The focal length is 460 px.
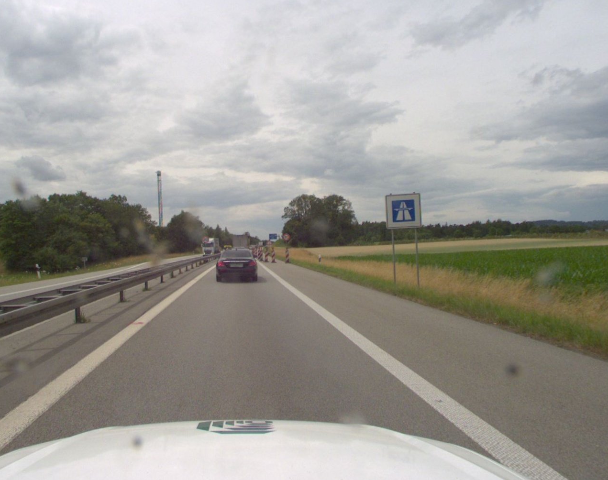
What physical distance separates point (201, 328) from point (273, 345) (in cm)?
196

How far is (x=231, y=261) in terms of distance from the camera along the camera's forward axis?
61.1 ft

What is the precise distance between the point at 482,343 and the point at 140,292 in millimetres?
12181

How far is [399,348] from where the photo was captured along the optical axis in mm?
6925

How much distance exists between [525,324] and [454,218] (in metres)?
9.65

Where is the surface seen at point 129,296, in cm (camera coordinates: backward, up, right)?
(-1475, -186, -587)

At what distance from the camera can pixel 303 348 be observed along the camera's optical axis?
6817 millimetres

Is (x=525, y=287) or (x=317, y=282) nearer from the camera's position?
(x=317, y=282)

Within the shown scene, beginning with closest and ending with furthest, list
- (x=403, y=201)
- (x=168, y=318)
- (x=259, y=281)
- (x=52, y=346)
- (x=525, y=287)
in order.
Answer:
(x=52, y=346), (x=168, y=318), (x=403, y=201), (x=259, y=281), (x=525, y=287)

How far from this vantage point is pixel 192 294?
566 inches

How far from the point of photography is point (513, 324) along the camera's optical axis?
8.96 metres

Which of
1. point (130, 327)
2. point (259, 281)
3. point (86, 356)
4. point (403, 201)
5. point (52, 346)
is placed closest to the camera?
point (86, 356)

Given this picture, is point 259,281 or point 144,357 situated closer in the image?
point 144,357

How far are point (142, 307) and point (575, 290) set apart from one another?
1858 centimetres

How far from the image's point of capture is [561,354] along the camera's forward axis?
6710 millimetres

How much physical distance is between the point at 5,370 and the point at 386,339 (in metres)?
5.50

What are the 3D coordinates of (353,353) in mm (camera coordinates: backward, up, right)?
(-6589, -1549, 631)

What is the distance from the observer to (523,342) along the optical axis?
7.50 metres

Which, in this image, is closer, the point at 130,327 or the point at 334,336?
the point at 334,336

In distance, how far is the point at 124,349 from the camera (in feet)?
21.1

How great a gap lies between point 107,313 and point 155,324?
247 cm

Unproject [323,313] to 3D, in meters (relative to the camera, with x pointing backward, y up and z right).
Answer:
(-10.29, -1.60, 0.34)

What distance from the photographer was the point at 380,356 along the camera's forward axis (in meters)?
6.41
